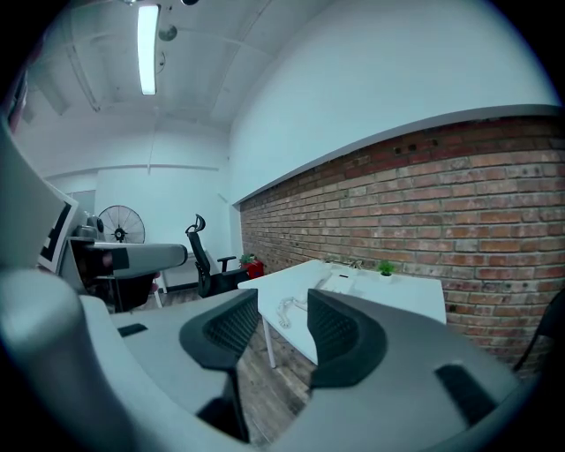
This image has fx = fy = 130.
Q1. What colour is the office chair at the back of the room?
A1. Black

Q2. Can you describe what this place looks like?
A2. It's an indoor room with high white walls, a stretch of exposed brick and a wood-look floor. A white table stands near the bricks, with an office chair and a round fan further back. A long bright light hangs from the ceiling, and the gripper's two dark fingers reach in from the bottom of the view.

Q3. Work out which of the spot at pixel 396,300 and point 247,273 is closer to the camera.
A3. The spot at pixel 396,300.

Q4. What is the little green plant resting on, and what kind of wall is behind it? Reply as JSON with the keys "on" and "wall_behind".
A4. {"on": "white table", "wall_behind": "brick wall"}

